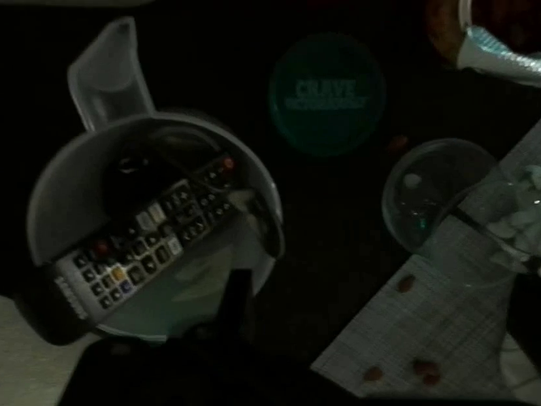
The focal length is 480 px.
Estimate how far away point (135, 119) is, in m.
0.234
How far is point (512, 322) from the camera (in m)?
0.159
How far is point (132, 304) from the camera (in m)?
0.286
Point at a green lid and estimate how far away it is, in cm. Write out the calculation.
Position in the image: (328, 82)
Endpoints: (285, 137), (369, 52)
Size in pixels = √((369 - 285)² + (137 - 52)²) = 120 px
Actual size ≈ 8.3 cm
Depth = focal length · actual size / size in pixels = 480 · 8.3 / 120 = 33.2 cm
